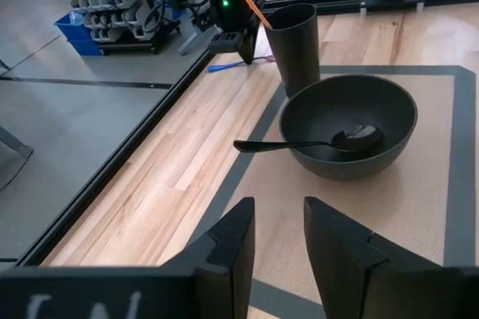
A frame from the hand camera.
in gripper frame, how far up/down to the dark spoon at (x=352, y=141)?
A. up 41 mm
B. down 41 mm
B.
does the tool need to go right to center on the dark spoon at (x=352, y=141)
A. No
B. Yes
B.
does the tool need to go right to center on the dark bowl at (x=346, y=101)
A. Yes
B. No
A.
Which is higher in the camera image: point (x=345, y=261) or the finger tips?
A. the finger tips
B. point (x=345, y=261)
A.
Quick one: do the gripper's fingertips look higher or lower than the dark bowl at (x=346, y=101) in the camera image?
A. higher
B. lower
B.
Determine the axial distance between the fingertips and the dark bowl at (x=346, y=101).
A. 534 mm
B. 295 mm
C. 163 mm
B.
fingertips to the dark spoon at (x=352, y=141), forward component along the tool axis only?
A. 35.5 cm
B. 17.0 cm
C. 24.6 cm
C.
